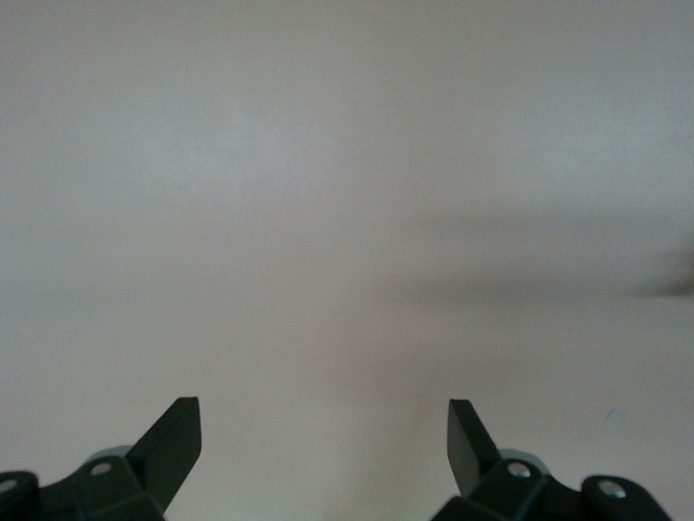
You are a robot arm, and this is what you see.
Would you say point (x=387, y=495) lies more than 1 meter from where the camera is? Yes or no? No
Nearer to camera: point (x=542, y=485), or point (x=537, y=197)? Point (x=542, y=485)
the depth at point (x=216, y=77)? 0.543 meters
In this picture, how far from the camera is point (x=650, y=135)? 0.541 meters
